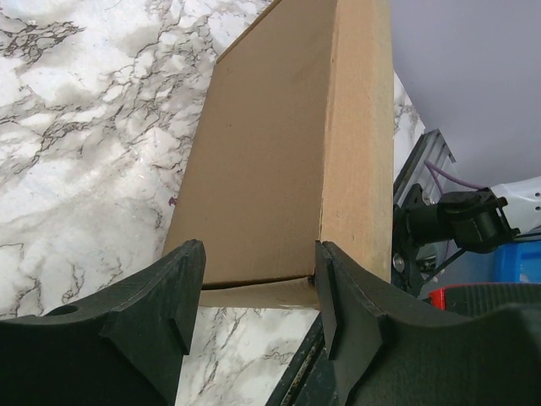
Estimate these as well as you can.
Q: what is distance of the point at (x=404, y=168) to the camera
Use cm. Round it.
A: 63 centimetres
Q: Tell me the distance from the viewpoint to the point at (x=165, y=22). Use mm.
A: 347 millimetres
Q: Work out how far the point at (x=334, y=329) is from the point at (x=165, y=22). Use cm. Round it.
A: 36 centimetres
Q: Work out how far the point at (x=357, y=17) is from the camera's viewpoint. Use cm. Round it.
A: 23 centimetres
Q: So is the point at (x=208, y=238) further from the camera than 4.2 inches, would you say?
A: yes
